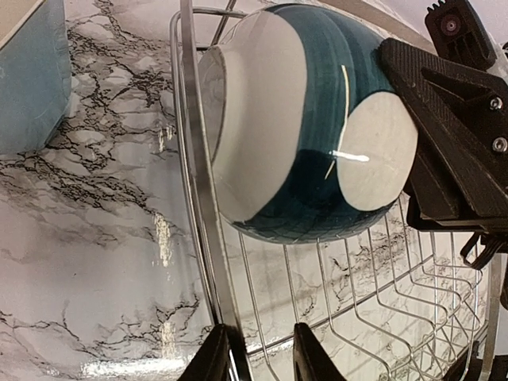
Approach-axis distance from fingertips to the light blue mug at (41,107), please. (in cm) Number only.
4.4
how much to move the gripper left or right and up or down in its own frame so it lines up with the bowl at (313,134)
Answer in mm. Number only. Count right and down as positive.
[14, -73]
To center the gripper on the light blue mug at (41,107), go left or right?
left
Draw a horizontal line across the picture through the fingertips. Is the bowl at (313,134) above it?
yes
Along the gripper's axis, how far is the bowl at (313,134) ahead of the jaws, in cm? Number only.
1.0
